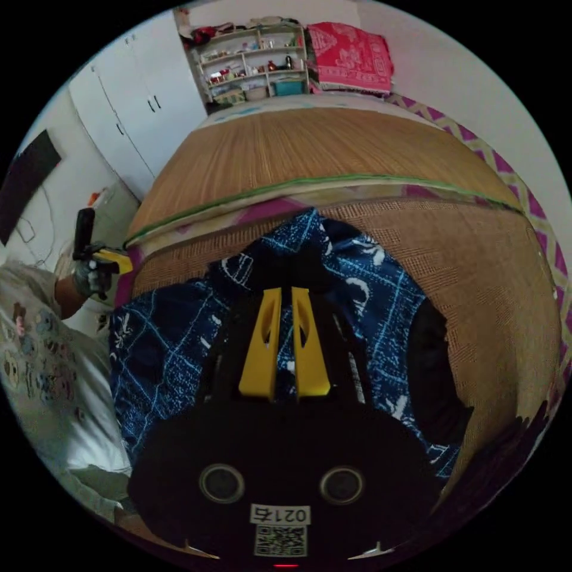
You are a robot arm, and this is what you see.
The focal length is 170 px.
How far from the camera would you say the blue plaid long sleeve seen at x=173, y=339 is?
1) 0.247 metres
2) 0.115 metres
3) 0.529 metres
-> 1
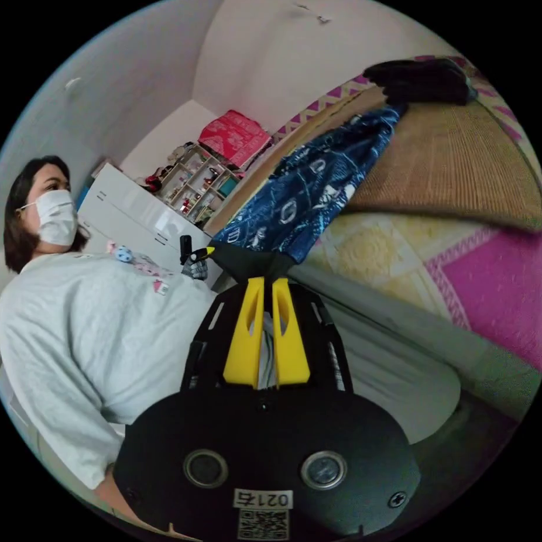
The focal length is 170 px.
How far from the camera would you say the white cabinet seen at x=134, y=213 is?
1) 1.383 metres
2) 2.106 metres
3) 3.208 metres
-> 2
